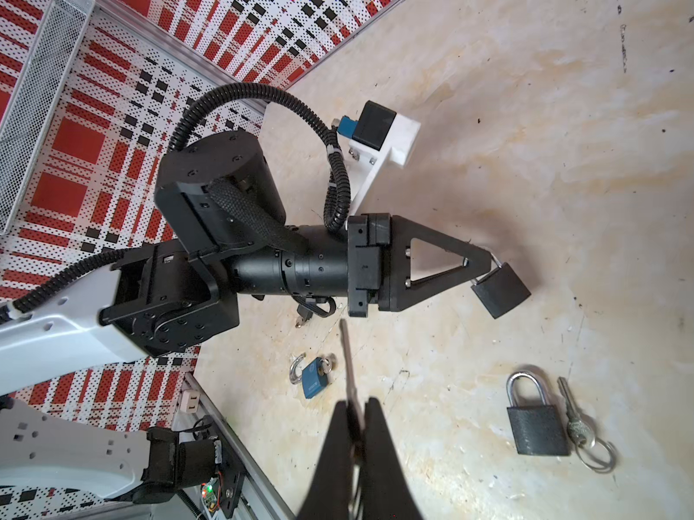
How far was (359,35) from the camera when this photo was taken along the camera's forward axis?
0.53 meters

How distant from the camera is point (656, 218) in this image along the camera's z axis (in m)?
0.18

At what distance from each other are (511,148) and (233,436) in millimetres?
575

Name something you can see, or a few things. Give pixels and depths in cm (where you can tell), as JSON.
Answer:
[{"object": "key", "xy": [348, 360]}, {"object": "blue padlock", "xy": [314, 381], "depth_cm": 37.1}, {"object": "hanging padlock", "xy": [502, 292], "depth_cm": 21.6}, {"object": "tabletop", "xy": [606, 180], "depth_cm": 20.9}]

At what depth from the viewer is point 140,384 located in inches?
28.42

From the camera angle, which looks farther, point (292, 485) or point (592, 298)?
point (292, 485)

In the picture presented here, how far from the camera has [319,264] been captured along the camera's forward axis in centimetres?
21.8

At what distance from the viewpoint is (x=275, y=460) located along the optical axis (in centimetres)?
41.8

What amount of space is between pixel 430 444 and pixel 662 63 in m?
0.33

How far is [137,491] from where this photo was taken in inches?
16.24

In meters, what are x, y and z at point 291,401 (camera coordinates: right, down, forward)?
(-0.079, 0.189, 0.421)

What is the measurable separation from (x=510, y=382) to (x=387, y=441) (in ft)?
0.64

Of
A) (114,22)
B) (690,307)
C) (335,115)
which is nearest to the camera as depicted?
(690,307)

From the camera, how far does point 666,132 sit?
0.622 feet

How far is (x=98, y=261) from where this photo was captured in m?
0.24

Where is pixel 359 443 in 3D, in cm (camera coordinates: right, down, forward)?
(0.3, 4.6, 7.9)

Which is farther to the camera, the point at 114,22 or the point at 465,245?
the point at 114,22

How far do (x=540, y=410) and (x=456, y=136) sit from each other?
0.25 metres
